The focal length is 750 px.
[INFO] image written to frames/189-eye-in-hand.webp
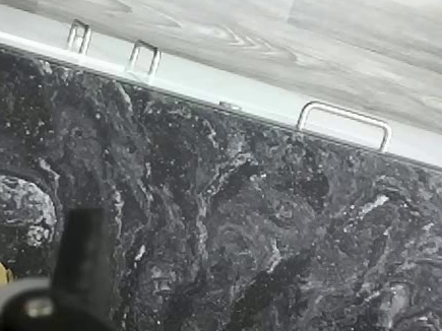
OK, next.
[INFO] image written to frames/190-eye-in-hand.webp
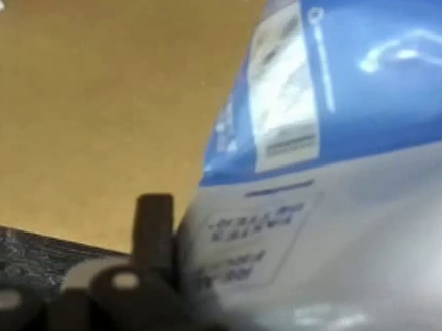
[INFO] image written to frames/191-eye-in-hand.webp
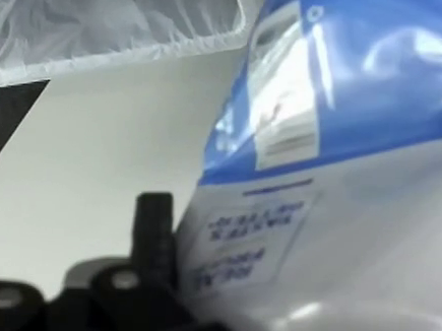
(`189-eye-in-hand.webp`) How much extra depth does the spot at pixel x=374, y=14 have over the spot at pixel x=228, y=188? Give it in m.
0.933 m
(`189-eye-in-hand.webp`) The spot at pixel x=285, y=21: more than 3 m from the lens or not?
no
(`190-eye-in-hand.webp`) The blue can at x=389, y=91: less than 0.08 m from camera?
no
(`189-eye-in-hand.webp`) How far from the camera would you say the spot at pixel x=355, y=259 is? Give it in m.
0.662 m
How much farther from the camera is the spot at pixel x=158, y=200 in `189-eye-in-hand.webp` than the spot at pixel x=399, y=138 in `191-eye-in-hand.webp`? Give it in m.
0.443 m
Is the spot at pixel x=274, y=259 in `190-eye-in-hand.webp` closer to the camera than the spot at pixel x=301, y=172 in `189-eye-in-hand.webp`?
yes
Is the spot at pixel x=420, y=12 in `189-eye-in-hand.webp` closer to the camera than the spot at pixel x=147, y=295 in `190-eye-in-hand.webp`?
no
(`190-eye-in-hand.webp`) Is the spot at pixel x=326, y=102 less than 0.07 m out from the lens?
no
